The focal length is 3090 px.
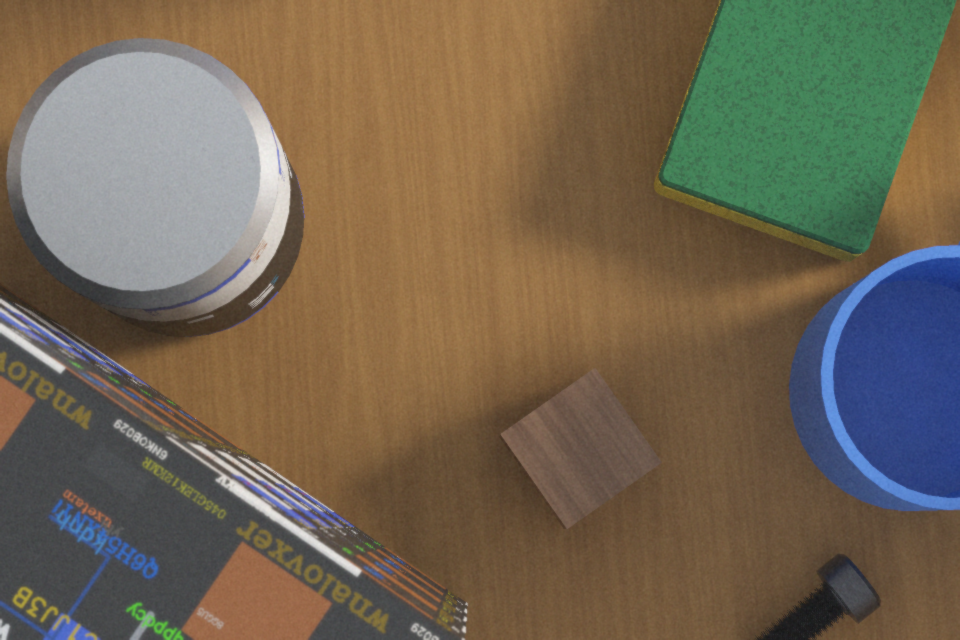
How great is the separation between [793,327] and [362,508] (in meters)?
0.13

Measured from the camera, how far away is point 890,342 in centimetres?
86.2

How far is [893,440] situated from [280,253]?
0.18 m

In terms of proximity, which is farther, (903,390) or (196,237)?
(903,390)

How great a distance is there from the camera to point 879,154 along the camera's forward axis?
0.84 m

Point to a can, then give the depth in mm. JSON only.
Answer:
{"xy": [156, 187], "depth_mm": 746}

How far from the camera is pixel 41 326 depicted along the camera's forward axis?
0.73 meters

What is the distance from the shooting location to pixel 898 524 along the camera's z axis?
86.3cm

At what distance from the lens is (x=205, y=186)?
0.75m

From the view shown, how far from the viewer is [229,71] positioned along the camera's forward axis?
0.75 m

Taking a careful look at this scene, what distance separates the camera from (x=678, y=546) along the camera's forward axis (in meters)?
0.86

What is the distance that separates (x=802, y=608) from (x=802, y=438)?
4.7 cm

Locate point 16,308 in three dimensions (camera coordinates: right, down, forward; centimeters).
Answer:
(-11.1, -0.3, 74.0)

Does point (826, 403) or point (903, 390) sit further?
point (903, 390)

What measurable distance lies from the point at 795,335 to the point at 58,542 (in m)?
0.33

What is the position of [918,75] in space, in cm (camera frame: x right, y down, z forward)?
(11.9, -6.6, 84.1)

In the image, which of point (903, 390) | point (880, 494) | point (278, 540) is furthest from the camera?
point (903, 390)

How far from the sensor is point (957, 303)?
863 mm
